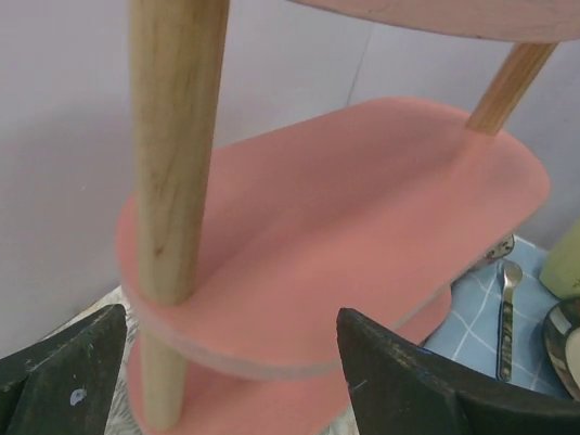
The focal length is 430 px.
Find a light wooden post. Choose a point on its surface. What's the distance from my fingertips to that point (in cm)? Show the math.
Where the fingertips would meet: pixel (230, 315), depth ≈ 14.9 cm
Light wooden post: pixel (526, 60), depth ≈ 35.1 cm
Ahead = object depth - fingertip depth = 35.1 - 14.9 = 20.2 cm
Right of the fingertips ≈ 24.6 cm
Down from the fingertips ≈ -18.9 cm
Straight-line distance = sqrt(ahead^2 + right^2 + down^2) = sqrt(20.2^2 + 24.6^2 + (-18.9)^2) = 37.0 cm
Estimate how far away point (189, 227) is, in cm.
18.1
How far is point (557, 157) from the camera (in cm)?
58.7
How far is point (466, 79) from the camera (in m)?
0.609
